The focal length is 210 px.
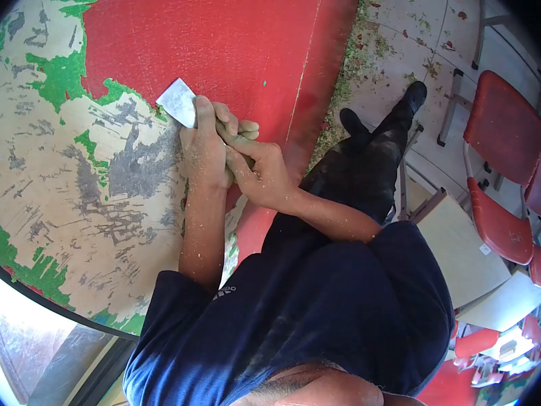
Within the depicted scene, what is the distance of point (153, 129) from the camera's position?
206 mm

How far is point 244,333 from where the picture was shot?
7.85 inches

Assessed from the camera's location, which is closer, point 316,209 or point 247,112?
point 316,209

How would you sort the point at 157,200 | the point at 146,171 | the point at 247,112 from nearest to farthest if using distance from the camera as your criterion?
the point at 146,171 < the point at 157,200 < the point at 247,112

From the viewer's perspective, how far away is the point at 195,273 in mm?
326

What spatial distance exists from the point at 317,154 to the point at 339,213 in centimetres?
117.6

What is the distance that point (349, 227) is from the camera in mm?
324

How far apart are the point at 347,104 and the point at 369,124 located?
176 mm

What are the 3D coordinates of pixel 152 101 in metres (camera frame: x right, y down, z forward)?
(-0.128, -0.114, 0.182)

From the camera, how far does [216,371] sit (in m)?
0.16

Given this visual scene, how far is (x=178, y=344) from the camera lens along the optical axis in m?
0.19

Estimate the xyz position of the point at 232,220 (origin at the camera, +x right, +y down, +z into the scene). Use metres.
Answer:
(-0.111, 0.050, 0.602)

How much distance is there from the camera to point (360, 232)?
32.8 cm

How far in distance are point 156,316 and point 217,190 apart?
206 mm

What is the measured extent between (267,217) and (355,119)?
0.80m

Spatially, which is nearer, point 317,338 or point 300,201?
point 317,338

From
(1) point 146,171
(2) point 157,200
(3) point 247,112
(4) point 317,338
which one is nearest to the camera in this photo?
(4) point 317,338

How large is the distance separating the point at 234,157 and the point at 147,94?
0.426 ft

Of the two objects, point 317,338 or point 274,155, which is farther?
point 274,155

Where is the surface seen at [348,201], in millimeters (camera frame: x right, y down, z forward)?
(192, -6, 489)

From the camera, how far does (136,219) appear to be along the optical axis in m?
0.24

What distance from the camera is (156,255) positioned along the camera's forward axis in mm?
319

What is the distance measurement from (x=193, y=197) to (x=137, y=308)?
28.0 centimetres
